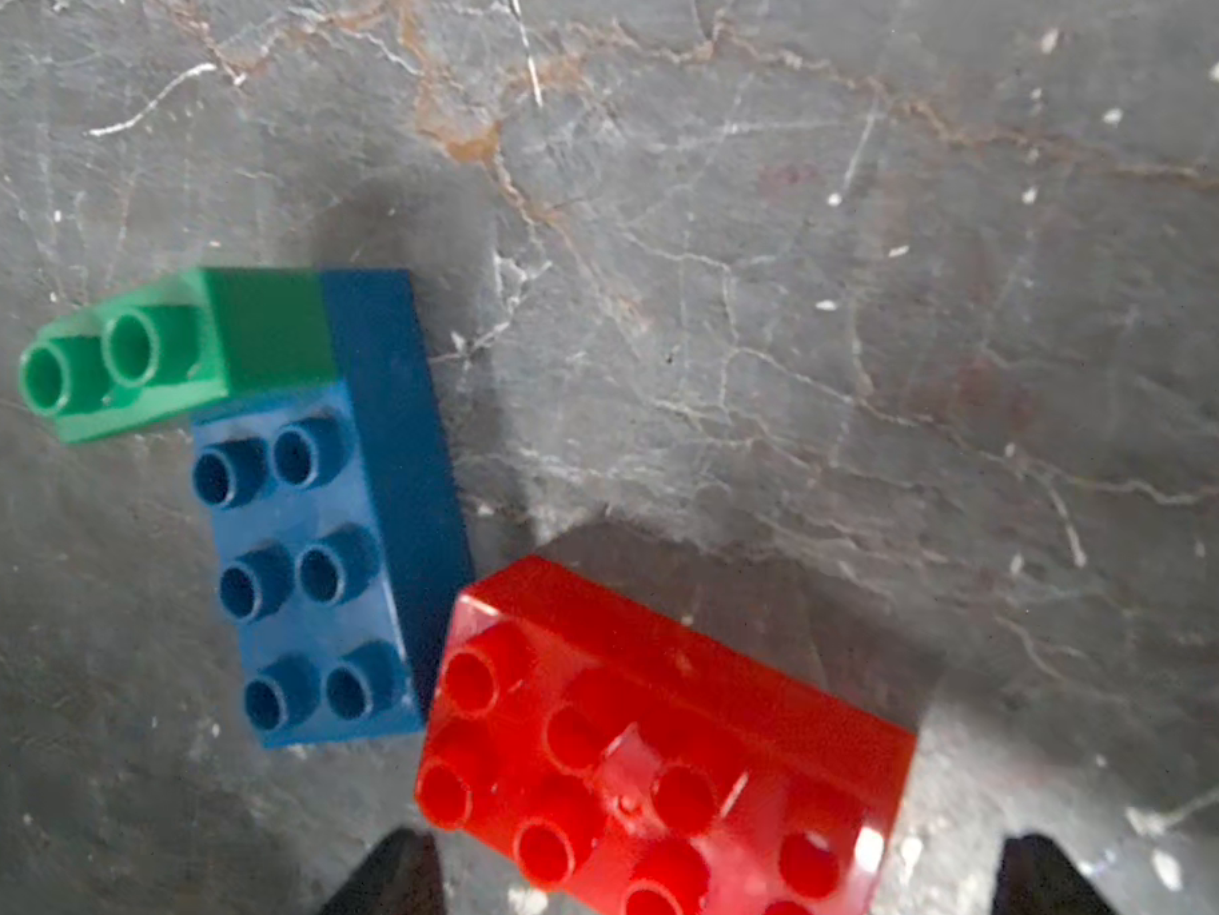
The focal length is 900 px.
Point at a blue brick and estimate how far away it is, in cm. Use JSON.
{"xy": [317, 472], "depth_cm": 12.4}
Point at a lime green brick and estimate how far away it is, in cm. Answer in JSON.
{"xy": [210, 338], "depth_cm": 11.0}
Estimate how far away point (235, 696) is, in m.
0.160
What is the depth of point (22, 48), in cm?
16.6
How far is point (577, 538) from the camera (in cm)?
13.4
